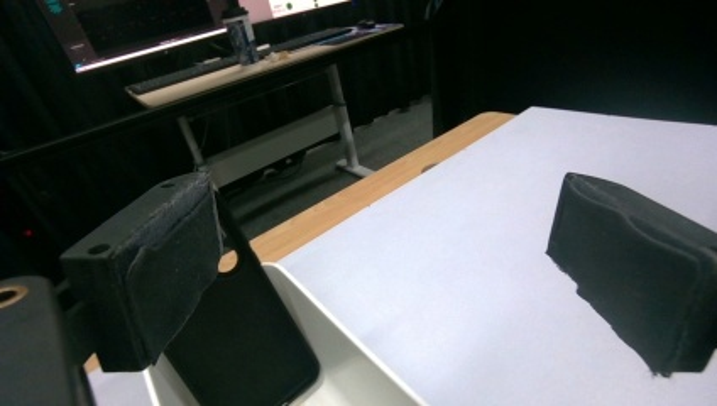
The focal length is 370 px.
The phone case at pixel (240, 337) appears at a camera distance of 24.8cm.
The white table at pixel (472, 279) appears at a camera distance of 34.5cm.
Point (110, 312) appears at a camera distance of 6.2cm.
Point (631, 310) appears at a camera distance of 7.3cm.
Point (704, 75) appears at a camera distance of 92.3cm.
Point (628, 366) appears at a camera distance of 24.9cm.
